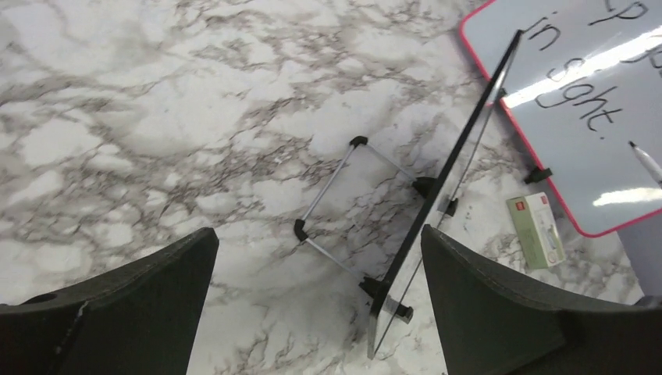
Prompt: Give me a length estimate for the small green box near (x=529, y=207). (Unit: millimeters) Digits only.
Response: 108

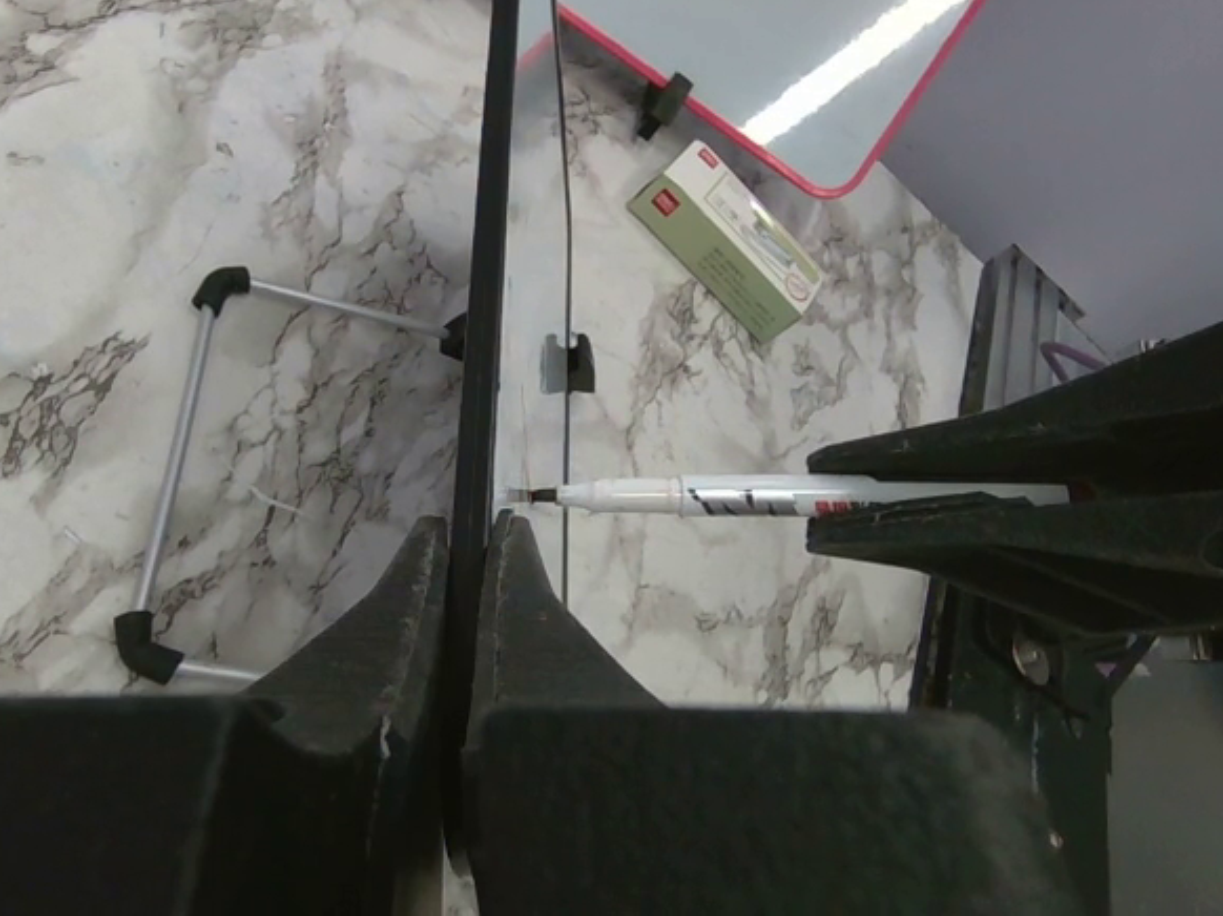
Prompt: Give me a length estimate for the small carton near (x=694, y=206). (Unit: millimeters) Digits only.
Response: 107

